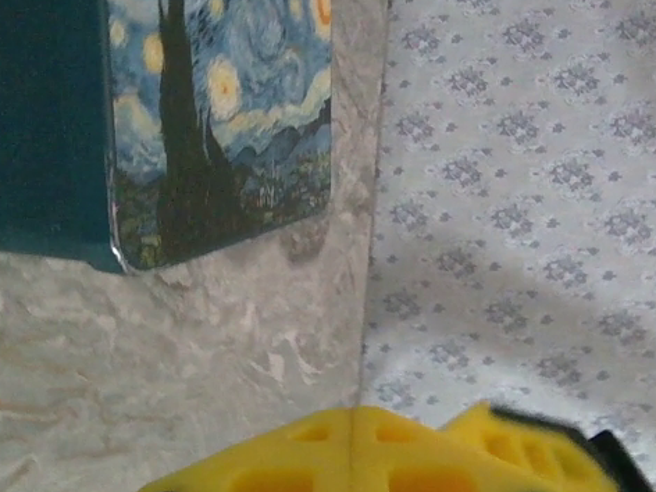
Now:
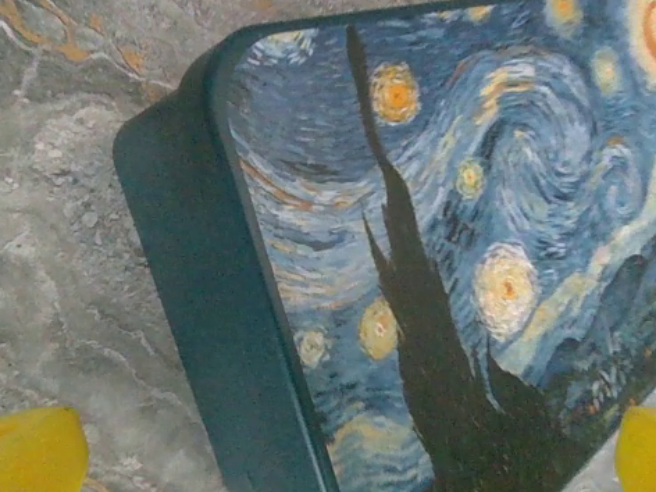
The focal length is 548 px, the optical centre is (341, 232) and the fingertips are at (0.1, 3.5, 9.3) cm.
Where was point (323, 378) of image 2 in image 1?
[119, 57]
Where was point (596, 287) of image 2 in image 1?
[271, 128]
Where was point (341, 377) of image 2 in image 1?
[128, 64]
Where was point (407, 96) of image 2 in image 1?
out of view
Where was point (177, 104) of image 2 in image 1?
out of view
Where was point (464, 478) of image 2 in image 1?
[183, 188]
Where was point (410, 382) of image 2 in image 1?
[164, 100]
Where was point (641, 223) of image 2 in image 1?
[300, 110]
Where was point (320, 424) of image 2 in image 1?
[112, 84]
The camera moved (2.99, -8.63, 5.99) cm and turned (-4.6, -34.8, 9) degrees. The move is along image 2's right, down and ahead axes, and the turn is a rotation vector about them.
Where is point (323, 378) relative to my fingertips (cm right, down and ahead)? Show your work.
Same point in image 1: (119, 57)
Lens distortion: small
Corrected for the turn = (119, 57) rotated by (4.6, 34.8, -9) degrees = (435, 29)
Shift in y = 29 - 378 = -349 px
Pixels from centre = 29 - 232 = -203 px
Depth = (focal length * move down - pixels from centre * move ahead) / shift = (548 * (-8.63) - (-203) * 5.99) / (-349) = (-4729.24 - (-1215.97)) / (-349) = -3513.27 / (-349) = 10.1 cm
Right of the camera = (x - centre x) * depth / focal length = (323 - 341) * 10.1 / 548 = -0.3 cm
Down from the camera = (y - centre y) * depth / focal length = (378 - 232) * 10.1 / 548 = 2.7 cm
From the fingertips = (right, down, depth) - fingertips = (-0.3, 2.7, 10.1) - (0.1, 3.5, 9.3) = (-0.4, -0.8, 0.8) cm
Between the fingers? maybe
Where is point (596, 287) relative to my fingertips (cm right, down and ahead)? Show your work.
Same point in image 1: (271, 128)
Lens distortion: small
Corrected for the turn = (271, 128) rotated by (4.6, 34.8, -9) degrees = (604, 51)
Shift in y = 51 - 287 = -236 px
Pixels from centre = 51 - 232 = -181 px
Depth = (focal length * move down - pixels from centre * move ahead) / shift = (548 * (-8.63) - (-181) * 5.99) / (-236) = (-4729.24 - (-1084.19)) / (-236) = -3645.05 / (-236) = 15.4 cm
Right of the camera = (x - centre x) * depth / focal length = (596 - 341) * 15.4 / 548 = 7.2 cm
Down from the camera = (y - centre y) * depth / focal length = (287 - 232) * 15.4 / 548 = 1.5 cm
From the fingertips = (right, down, depth) - fingertips = (7.2, 1.5, 15.4) - (0.1, 3.5, 9.3) = (7.1, -2.0, 6.1) cm
Between the fingers? no
